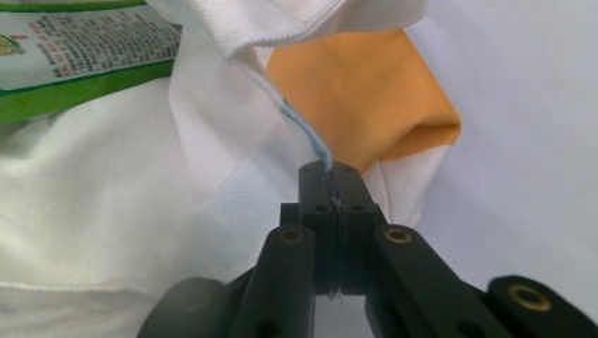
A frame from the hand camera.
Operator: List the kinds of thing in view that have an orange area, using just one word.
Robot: Cloth
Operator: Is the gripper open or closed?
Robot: The gripper is closed.
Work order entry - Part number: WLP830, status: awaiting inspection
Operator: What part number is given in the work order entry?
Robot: The part number is WLP830.
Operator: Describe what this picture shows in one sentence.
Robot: A black gripper pinches the edge of a white and orange cloth on a pale surface, with a green printed packet at the upper left.
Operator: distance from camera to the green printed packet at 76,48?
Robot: 141 millimeters.
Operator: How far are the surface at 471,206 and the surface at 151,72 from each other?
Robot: 186 millimeters.
